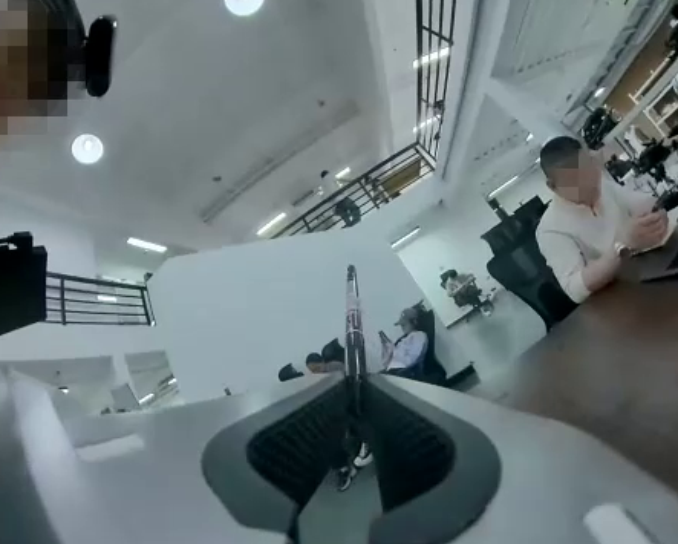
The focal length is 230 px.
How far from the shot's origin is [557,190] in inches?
23.00

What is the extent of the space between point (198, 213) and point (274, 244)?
4.199 m

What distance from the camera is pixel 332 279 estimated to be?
2.689 meters

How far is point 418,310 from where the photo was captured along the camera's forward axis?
2096 mm

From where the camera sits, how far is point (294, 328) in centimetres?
262.6

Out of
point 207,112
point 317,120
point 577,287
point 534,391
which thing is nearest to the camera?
point 534,391

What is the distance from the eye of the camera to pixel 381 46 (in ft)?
9.618

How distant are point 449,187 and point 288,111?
3.841m

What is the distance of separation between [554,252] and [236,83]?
5252 millimetres

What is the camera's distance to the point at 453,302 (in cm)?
420.4

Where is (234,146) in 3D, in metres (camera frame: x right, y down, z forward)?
(-2.401, -2.786, 4.643)

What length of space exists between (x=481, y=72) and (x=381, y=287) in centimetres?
251.8

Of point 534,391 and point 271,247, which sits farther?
point 271,247

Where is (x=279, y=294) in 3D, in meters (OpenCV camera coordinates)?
(-0.718, 0.277, 2.760)

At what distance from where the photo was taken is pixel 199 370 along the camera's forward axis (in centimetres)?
267.4

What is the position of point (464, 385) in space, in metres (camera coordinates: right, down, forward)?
(1.257, 1.183, 2.032)

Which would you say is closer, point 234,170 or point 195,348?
point 195,348

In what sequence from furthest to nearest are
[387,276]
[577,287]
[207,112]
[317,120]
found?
[317,120] > [207,112] > [387,276] > [577,287]

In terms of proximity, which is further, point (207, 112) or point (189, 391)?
point (207, 112)

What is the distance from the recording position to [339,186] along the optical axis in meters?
4.531

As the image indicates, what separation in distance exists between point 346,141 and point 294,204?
2.565 meters

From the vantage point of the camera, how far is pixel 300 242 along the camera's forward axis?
2890 millimetres

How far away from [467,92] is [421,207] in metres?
2.283
